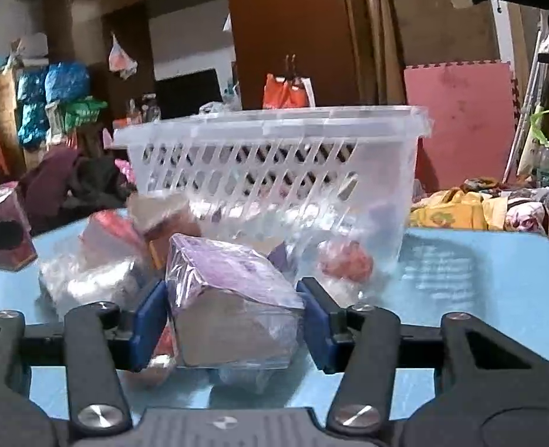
Am I right that the spot at 545,309 is closer to the camera than the spot at 343,322, or not? Reply YES or NO.
Answer:
NO
Depth reading at the spot at 396,36?
Answer:
About 263 centimetres from the camera.
Of the spot at 164,89 and the spot at 255,303, is the latter farther from the camera? Reply YES or NO.
Answer:
NO
